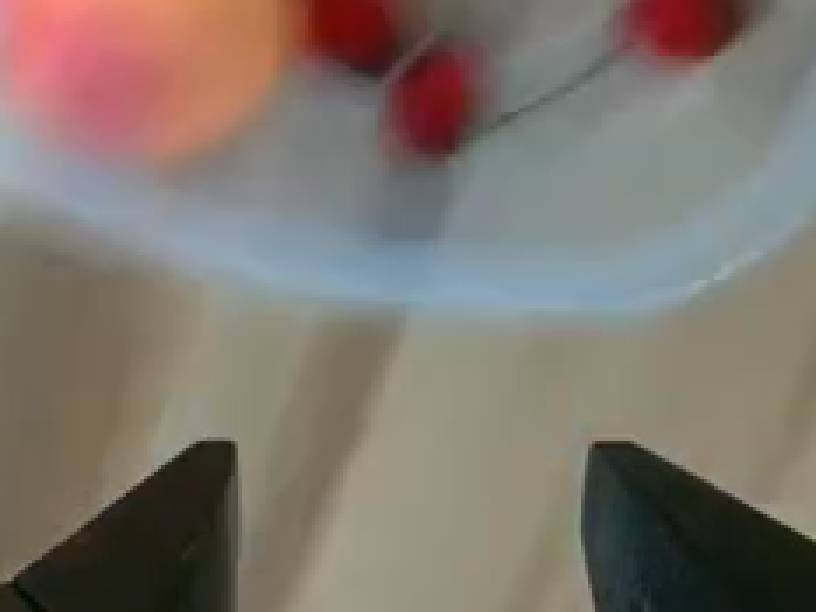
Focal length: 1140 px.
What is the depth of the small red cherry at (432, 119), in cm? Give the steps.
Actual size ≈ 2.2 cm
Edges: (432, 47), (432, 159)
Size in the image = 159 - 47 = 112 px
Depth = focal length × actual size / size in the image = 1140 × 2.2 / 112 = 22.4 cm
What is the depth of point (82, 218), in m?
0.225
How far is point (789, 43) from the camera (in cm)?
21.4
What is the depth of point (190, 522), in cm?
8.5
